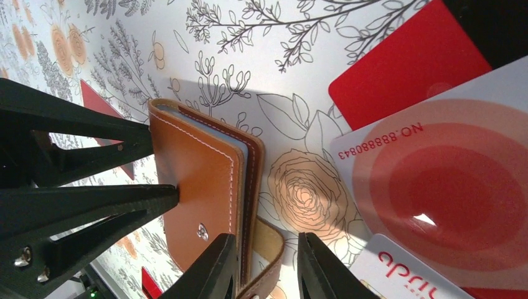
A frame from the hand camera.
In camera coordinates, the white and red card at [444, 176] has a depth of 3 inches.
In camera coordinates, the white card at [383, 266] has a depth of 4 inches.
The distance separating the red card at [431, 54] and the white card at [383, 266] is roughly 3 inches.
